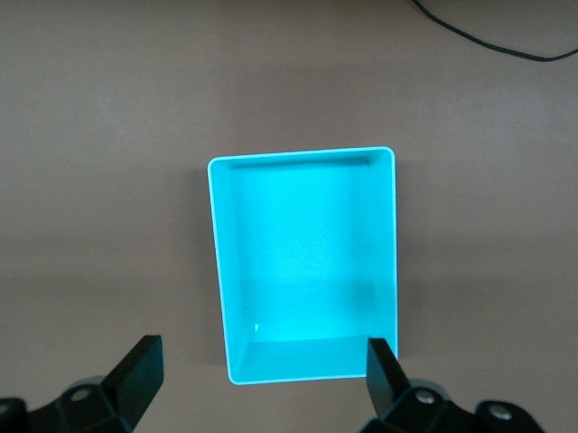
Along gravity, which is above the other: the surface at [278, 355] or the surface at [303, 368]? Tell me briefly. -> The surface at [303, 368] is higher.
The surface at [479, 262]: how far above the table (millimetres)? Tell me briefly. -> Its height is 0 mm.
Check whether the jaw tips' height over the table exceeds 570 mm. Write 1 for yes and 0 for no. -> 0
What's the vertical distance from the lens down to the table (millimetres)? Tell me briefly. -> It's 556 mm up.
